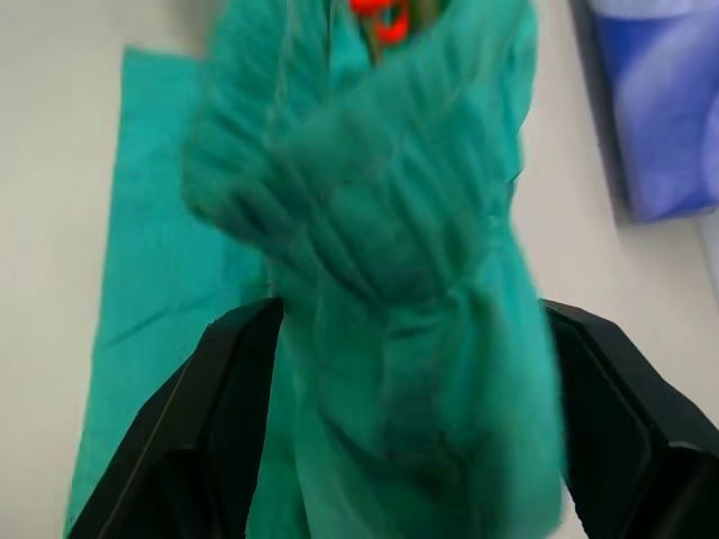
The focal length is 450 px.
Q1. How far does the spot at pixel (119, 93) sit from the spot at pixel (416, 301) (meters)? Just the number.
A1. 0.143

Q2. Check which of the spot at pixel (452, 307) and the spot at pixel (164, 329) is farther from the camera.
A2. spot at pixel (164, 329)

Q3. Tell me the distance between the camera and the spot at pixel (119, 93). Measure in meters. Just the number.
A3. 0.156

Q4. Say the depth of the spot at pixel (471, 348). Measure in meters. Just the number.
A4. 0.070

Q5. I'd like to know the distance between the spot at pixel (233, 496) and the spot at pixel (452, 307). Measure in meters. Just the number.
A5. 0.046

